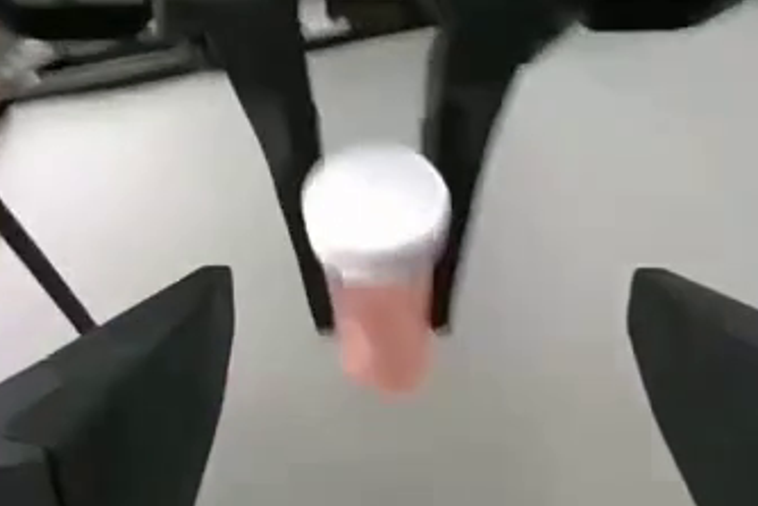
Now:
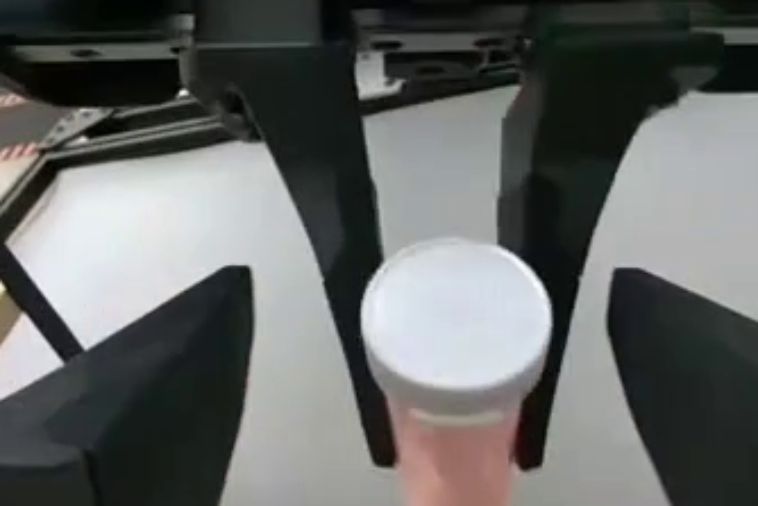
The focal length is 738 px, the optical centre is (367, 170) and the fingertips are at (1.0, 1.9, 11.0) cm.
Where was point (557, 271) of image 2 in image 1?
[458, 174]
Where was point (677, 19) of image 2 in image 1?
out of view
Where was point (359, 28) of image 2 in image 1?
out of view
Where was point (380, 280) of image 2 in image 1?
[316, 174]
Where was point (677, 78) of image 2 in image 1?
[557, 18]
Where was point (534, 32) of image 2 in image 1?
out of view
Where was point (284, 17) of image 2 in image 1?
out of view
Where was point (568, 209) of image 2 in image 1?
[471, 130]
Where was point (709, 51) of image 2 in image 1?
out of view
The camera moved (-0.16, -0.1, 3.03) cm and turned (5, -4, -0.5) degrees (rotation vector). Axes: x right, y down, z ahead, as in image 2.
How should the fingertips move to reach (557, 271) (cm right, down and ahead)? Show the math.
Same point in image 1: (458, 174)
Lens distortion: small
Corrected for the turn = (458, 174) rotated by (-5, 4, 0.5) degrees = (511, 240)
Shift in x = 511 − 557 = -46 px
Pixels from centre = 511 − 367 = 144 px
Depth = (focal length × move right − pixels from centre × move ahead) ÷ shift = (738 × (-0.16) − 144 × 3.03) ÷ (-46) = (-118.08 − 436.32) ÷ (-46) = -554.4 ÷ (-46) = 12.1 cm
Right of the camera = (x − centre x) × depth ÷ focal length = (557 − 367) × 12.1 ÷ 738 = 3.1 cm
Down from the camera = (y − centre y) × depth ÷ focal length = (271 − 170) × 12.1 ÷ 738 = 1.7 cm
From the fingertips = (right, down, depth) − fingertips = (3.1, 1.7, 12.1) − (1.0, 1.9, 11.0) = (2.1, -0.2, 1.1) cm
Would the fingertips close on that exact spot? maybe
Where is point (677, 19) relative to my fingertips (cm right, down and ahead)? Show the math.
Same point in image 1: out of view, so can't triangulate
Estimated depth ≈ 12.3 cm
Right of the camera = (x − centre x) × depth ÷ focal length = (677 − 367) × 12.3 ÷ 738 = 5.2 cm
Down from the camera = (y − centre y) × depth ÷ focal length = (19 − 170) × 12.3 ÷ 738 = -2.5 cm
From the fingertips = (right, down, depth) − fingertips = (5.2, -2.5, 12.3) − (1.0, 1.9, 11.0) = (4.2, -4.4, 1.3) cm
Would the fingertips close on that exact spot? no
